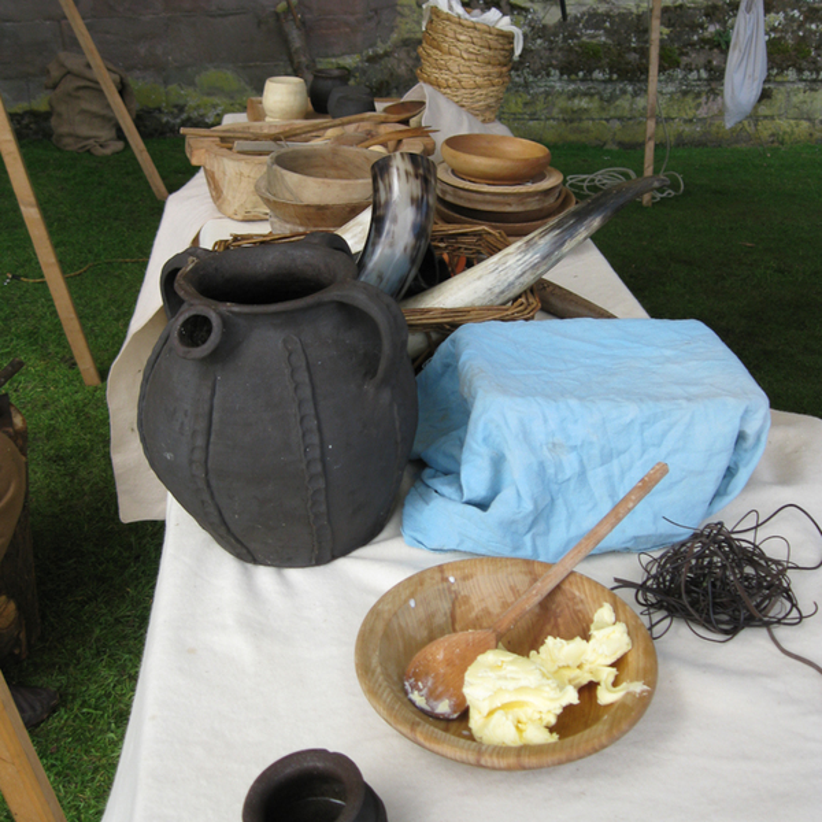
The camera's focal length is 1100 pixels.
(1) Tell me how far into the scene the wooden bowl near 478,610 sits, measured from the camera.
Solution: 93.9cm.
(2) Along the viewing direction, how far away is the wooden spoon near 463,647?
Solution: 88.7cm.
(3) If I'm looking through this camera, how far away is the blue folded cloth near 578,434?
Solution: 103.4cm.
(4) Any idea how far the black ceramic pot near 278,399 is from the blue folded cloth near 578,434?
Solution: 29.0cm.
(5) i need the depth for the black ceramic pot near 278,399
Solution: 93.5cm.
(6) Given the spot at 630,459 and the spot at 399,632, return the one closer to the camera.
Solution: The spot at 399,632.
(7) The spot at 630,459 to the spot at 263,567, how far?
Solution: 36.4cm.
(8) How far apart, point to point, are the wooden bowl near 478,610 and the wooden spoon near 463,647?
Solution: 5.8cm.
